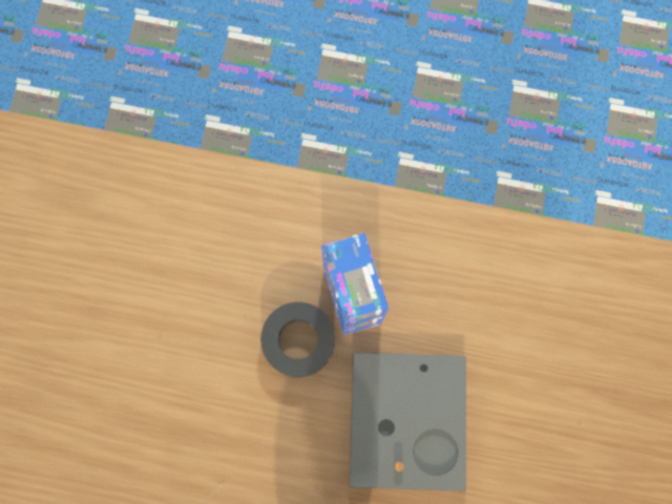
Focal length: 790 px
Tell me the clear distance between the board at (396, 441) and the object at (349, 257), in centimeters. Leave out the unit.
1.6
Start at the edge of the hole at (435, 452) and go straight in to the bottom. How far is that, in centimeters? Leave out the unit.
0.5
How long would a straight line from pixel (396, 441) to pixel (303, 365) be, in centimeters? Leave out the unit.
9.5
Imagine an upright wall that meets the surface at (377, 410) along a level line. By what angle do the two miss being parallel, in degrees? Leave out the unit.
90
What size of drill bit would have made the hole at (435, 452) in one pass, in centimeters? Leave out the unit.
3.6
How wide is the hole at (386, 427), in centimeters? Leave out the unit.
1.4
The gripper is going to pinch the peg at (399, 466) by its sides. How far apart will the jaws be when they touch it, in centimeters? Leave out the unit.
0.7
